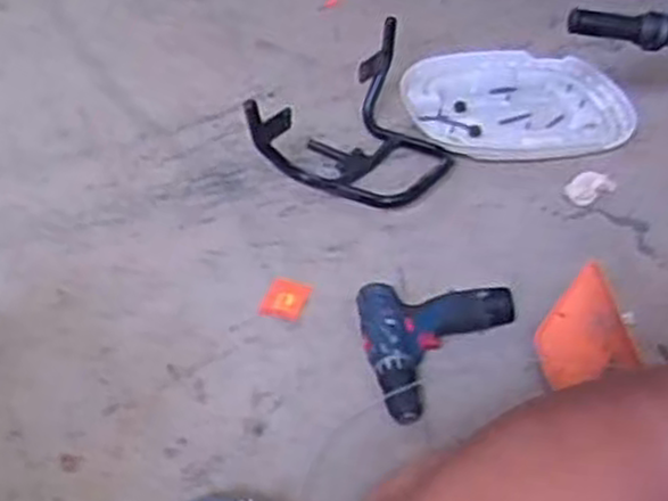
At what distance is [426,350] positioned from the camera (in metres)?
1.053

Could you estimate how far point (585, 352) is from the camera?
1069 millimetres

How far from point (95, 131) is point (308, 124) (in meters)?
0.337

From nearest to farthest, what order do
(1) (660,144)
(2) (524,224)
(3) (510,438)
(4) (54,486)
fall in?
1. (3) (510,438)
2. (4) (54,486)
3. (2) (524,224)
4. (1) (660,144)

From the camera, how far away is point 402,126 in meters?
1.462

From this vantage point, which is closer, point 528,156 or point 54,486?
point 54,486

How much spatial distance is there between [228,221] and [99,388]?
13.44 inches

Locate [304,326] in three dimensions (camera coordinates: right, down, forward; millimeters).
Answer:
(-37, 95, 1129)

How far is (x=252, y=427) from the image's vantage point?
0.992 m

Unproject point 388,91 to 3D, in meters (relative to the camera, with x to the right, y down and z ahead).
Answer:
(0.091, -0.265, 1.502)

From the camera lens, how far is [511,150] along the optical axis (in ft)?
4.596

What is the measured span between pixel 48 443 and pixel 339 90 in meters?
0.836

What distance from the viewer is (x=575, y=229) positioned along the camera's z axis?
1289 millimetres

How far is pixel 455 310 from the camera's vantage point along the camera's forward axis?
1.097m

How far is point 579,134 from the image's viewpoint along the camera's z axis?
1.451 metres

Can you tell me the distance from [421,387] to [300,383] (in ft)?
0.474

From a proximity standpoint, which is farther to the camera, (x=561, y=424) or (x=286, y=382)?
(x=286, y=382)

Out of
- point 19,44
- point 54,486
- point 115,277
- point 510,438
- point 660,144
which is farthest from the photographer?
point 19,44

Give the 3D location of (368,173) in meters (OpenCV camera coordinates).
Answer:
(0.052, -0.117, 1.374)

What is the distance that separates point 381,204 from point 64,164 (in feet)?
1.557

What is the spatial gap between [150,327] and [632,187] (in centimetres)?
73.7

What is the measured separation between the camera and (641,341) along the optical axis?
111.5 cm

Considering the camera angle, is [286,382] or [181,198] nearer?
[286,382]
